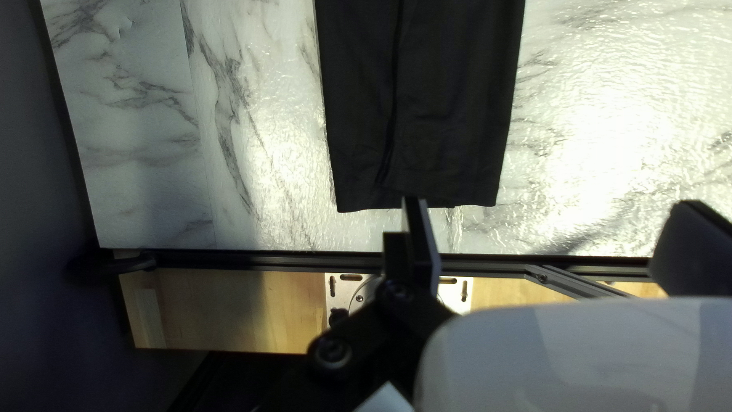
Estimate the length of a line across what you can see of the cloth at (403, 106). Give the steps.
Physical size: about 19.9 cm
Edges: (324, 106), (511, 106)
Apparent size = 511 - 324 = 187 px
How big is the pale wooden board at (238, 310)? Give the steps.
Physical size: about 28.0 cm
Edges: (127, 307), (324, 313)
Apparent size = sqrt((324 - 127)^2 + (313 - 307)^2) = 197 px
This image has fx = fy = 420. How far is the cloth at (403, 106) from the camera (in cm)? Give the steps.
Distance from the camera = focal length * physical size / apparent size = 420 * 19.9 / 187 = 44.7 cm
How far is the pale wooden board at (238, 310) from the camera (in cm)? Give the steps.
Distance from the camera = focal length * physical size / apparent size = 420 * 28.0 / 197 = 59.7 cm
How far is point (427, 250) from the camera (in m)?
0.119
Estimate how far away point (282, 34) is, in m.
0.443
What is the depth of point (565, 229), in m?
0.488
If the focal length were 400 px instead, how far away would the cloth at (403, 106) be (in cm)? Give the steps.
Distance from the camera = focal length * physical size / apparent size = 400 * 19.9 / 187 = 42.6 cm
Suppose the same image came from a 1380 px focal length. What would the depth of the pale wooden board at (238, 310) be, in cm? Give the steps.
Distance from the camera = focal length * physical size / apparent size = 1380 * 28.0 / 197 = 196.1 cm
